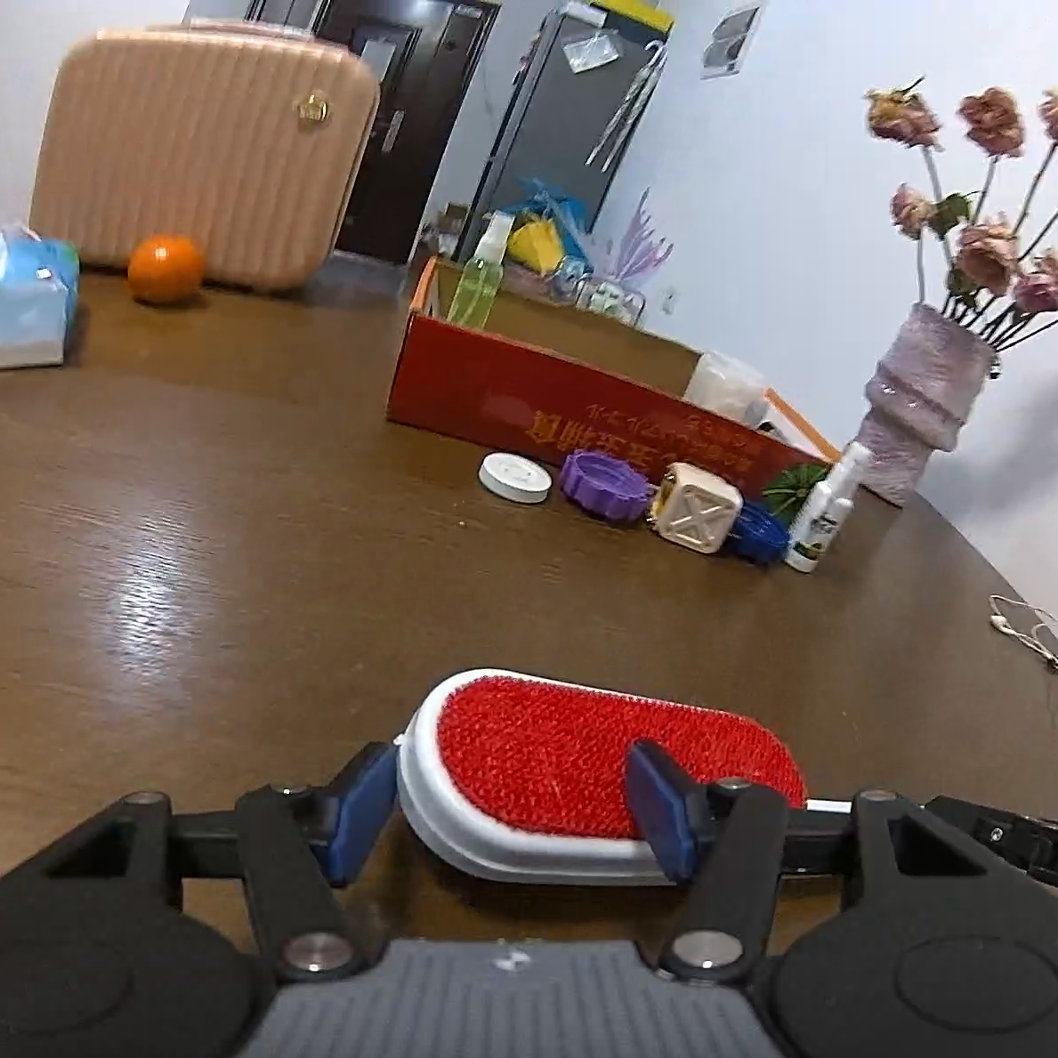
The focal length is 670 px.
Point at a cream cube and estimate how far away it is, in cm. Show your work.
Position in the image: (698, 506)
Endpoints: (679, 545), (710, 472)
Apparent span = sqrt((710 - 679)**2 + (545 - 472)**2) = 79 px
Real span ~ 4.8 cm
Depth = focal length * real span / apparent span = 670 * 4.8 / 79 = 40.7 cm
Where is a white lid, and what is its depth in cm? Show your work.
Position in the image: (514, 477)
Endpoints: (479, 467), (550, 490)
Apparent span = sqrt((550 - 479)**2 + (490 - 467)**2) = 75 px
Real span ~ 4.1 cm
Depth = focal length * real span / apparent span = 670 * 4.1 / 75 = 36.6 cm
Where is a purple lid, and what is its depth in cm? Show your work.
Position in the image: (603, 484)
Endpoints: (561, 467), (647, 506)
Apparent span = sqrt((647 - 561)**2 + (506 - 467)**2) = 94 px
Real span ~ 5.4 cm
Depth = focal length * real span / apparent span = 670 * 5.4 / 94 = 38.5 cm
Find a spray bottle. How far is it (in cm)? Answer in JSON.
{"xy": [819, 518], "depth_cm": 40.6}
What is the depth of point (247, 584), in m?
0.240
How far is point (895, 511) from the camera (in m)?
0.696
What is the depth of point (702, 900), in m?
0.070
